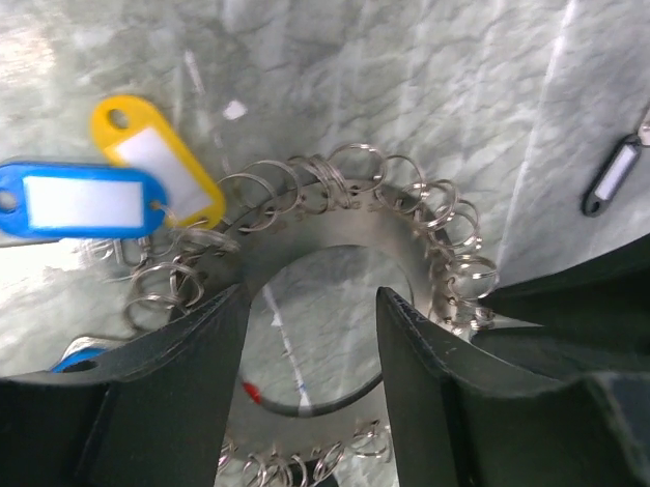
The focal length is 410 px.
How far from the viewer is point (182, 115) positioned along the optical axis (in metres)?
0.127

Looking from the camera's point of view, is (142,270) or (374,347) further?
(374,347)

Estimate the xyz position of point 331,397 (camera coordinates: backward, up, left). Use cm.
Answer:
(-19.7, -7.5, -0.3)

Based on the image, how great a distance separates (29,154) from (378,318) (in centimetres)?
11.9

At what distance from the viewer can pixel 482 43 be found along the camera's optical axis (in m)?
0.161

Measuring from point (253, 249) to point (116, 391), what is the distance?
0.092m

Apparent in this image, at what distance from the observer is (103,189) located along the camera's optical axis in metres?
0.120

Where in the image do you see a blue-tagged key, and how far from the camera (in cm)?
(78, 198), 11.8 cm

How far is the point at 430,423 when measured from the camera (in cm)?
7.2

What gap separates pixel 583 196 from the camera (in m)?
0.221

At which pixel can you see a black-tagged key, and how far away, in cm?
(615, 175), 22.1 cm

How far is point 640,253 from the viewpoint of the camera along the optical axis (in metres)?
0.158

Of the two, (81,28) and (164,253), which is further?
(164,253)

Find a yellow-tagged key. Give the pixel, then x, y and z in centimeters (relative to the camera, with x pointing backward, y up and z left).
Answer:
(156, 160), at (-12.4, 2.6, 5.2)

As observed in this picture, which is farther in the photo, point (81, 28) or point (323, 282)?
point (323, 282)

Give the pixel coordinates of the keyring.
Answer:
(337, 217)

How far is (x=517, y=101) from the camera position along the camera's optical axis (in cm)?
17.9

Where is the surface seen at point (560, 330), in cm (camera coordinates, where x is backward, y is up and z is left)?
(-16.4, -3.5, -9.6)

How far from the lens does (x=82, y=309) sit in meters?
0.135

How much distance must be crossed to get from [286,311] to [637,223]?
232mm
